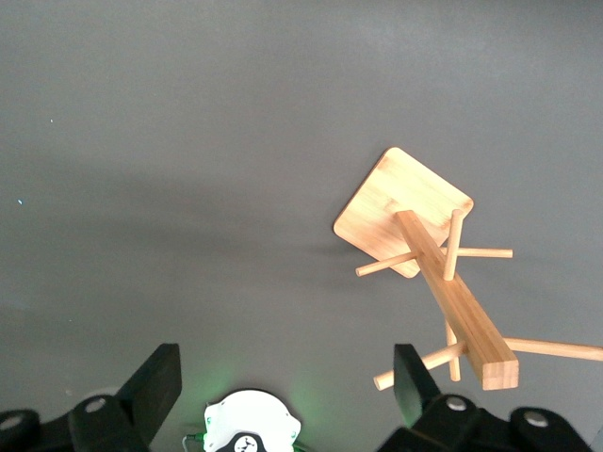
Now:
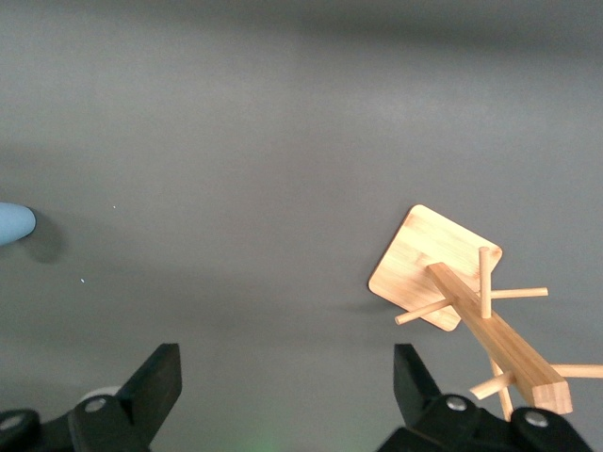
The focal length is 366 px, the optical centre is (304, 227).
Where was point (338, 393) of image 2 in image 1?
[295, 328]
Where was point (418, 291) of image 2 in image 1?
[383, 237]
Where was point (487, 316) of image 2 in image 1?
[449, 279]
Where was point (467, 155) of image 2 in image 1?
[454, 97]
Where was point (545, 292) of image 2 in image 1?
[509, 254]
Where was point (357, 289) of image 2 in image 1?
[321, 230]
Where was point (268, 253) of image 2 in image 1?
[230, 187]
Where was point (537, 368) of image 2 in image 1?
[491, 343]
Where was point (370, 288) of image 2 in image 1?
[335, 231]
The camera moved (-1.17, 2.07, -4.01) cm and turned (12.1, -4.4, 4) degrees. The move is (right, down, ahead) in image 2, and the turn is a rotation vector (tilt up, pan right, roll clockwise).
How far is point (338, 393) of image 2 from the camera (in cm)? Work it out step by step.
Same point in image 1: (295, 328)
Lens distortion: small
Corrected for the turn = (295, 328) rotated by (-12.1, 4.4, -4) degrees = (334, 417)
Disparity in y = 417 - 393 = 24 px
Pixels from centre = 417 - 227 = 190 px
Depth = (focal length * move down - pixels from centre * move ahead) / disparity = (366 * 2.07 - 190 * (-4.01)) / 24 = (757.62 - (-761.9)) / 24 = 1519.52 / 24 = 63.3 cm
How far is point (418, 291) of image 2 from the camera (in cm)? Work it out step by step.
Same point in image 1: (383, 237)
Lens distortion: small
Corrected for the turn = (383, 237) rotated by (-12.1, 4.4, -4) degrees = (419, 310)
Disparity in y = 310 - 291 = 19 px
Pixels from centre = 310 - 227 = 83 px
Depth = (focal length * move down - pixels from centre * move ahead) / disparity = (366 * 2.07 - 83 * (-4.01)) / 19 = (757.62 - (-332.83)) / 19 = 1090.45 / 19 = 57.4 cm
